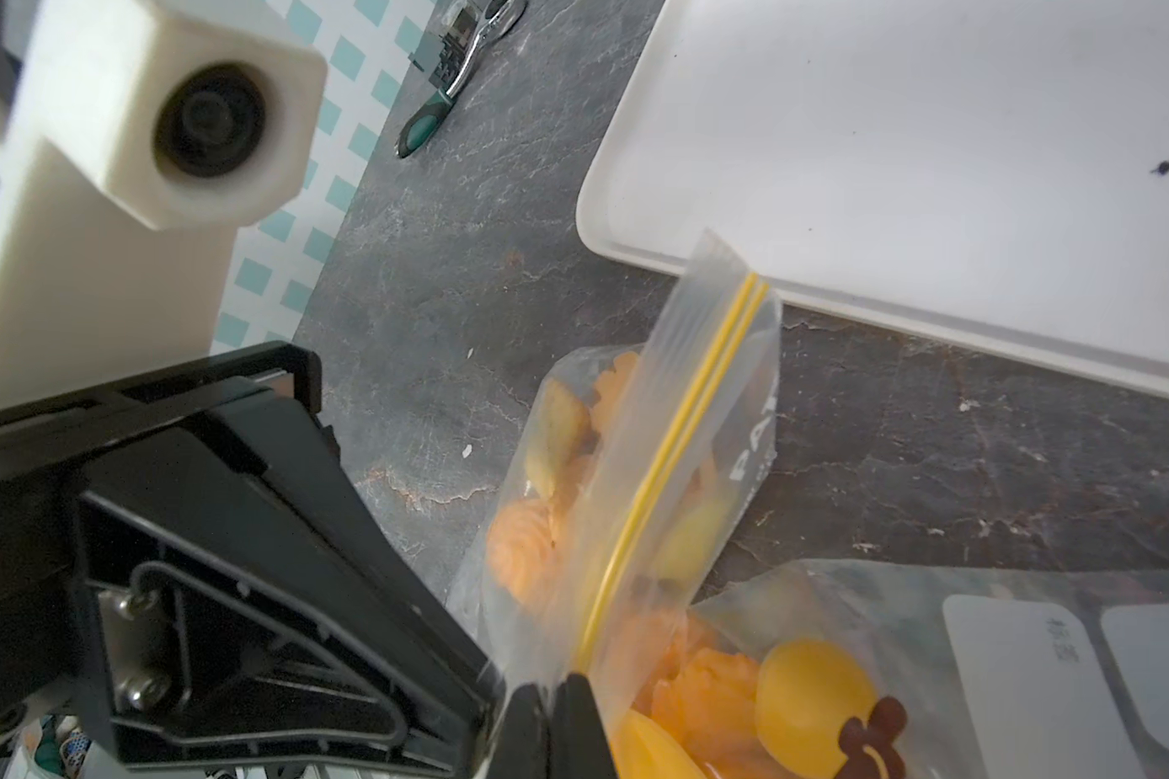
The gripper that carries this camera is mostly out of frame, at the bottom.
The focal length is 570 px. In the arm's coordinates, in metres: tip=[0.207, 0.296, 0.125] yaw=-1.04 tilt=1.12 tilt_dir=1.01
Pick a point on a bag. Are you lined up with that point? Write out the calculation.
Bag: pixel (974, 747)
Where the gripper would land if lowered vertically: (757, 725)
Error right in the picture ~ 0.047 m
Error up in the picture ~ -0.002 m
Picture right, in the arm's axes = (cos(yaw), sin(yaw)) = (cos(-1.04), sin(-1.04)) = (0.506, -0.862)
Picture up, in the arm's axes = (-sin(yaw), cos(yaw)) = (0.862, 0.506)
Move = error right * picture right + error up * picture up = 0.047 * (0.506, -0.862) + (-0.002) * (0.862, 0.506) = (0.022, -0.042) m
New position = tip + move = (0.207, 0.296) + (0.022, -0.042) = (0.229, 0.254) m
Distance to move = sqrt(0.022**2 + (-0.042)**2) = 0.047 m
Lined up (within 0.02 m)? 0.047 >= 0.02, so no
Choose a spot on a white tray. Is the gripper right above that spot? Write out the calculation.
White tray: pixel (913, 98)
Where the gripper would land if lowered vertically: (757, 725)
Error right in the picture ~ 0.075 m
Error up in the picture ~ 0.183 m
Picture right, in the arm's axes = (cos(yaw), sin(yaw)) = (cos(-1.04), sin(-1.04)) = (0.506, -0.862)
Picture up, in the arm's axes = (-sin(yaw), cos(yaw)) = (0.862, 0.506)
Move = error right * picture right + error up * picture up = 0.075 * (0.506, -0.862) + 0.183 * (0.862, 0.506) = (0.196, 0.028) m
New position = tip + move = (0.207, 0.296) + (0.196, 0.028) = (0.403, 0.324) m
Distance to move = sqrt(0.196**2 + 0.028**2) = 0.198 m
Lined up (within 0.02 m)? 0.198 >= 0.02, so no
